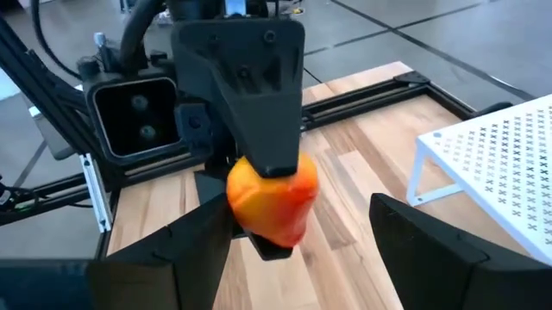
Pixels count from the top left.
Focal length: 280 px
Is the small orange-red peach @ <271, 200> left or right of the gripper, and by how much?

1.2 centimetres left

